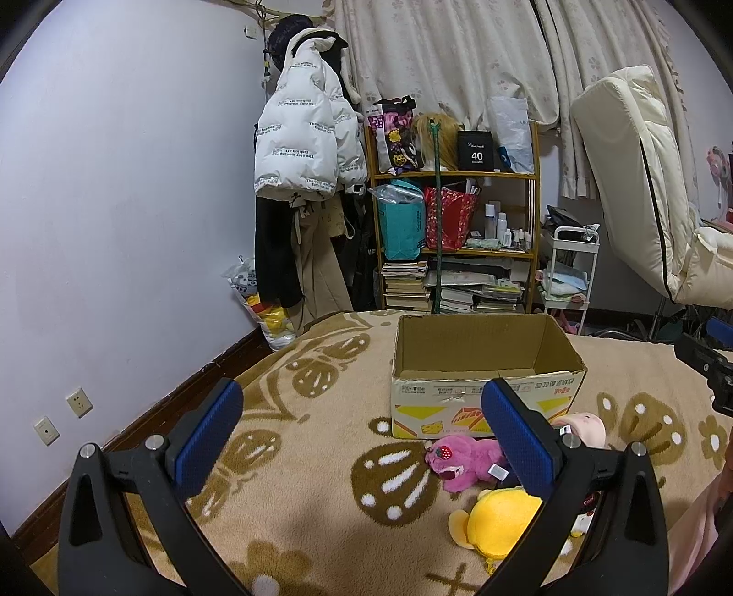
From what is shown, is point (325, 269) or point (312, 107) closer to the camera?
point (312, 107)

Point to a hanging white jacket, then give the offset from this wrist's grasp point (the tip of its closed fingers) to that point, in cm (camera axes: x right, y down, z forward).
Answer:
(302, 137), offset (-19.7, -56.1, 66.6)

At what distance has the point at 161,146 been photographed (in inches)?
30.79

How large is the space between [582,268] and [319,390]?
1.350 metres

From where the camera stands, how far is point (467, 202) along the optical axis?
3.376ft

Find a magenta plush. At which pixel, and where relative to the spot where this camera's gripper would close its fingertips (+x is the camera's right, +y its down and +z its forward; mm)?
[463,458], offset (113, 145, 136)

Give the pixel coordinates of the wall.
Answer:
[114, 252]

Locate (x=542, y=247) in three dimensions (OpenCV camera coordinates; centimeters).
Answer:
(78.4, -22.3, 104.0)

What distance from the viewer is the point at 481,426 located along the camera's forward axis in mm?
312

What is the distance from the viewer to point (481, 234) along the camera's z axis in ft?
3.892

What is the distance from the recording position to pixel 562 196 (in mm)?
1049

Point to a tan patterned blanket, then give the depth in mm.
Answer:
(320, 412), 408 mm

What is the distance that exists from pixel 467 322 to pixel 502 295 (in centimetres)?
85.6

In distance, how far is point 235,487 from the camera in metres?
0.279

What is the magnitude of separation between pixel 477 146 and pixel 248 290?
1.119 metres

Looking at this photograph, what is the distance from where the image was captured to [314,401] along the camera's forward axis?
1.437 feet

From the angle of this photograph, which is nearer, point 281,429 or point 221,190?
point 281,429

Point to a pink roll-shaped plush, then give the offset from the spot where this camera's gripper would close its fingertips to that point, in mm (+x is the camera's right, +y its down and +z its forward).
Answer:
(586,423), offset (269, 115, 103)

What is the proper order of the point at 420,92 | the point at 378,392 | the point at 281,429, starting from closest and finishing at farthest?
the point at 281,429 < the point at 378,392 < the point at 420,92

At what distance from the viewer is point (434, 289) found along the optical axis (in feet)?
4.059

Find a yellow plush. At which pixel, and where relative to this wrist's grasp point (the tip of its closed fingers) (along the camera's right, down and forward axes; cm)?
(499,515), offset (11.4, 14.6, 3.2)

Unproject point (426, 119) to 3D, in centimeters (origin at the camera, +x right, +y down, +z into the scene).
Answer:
(26.3, -73.9, 97.7)

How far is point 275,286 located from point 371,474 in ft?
3.167
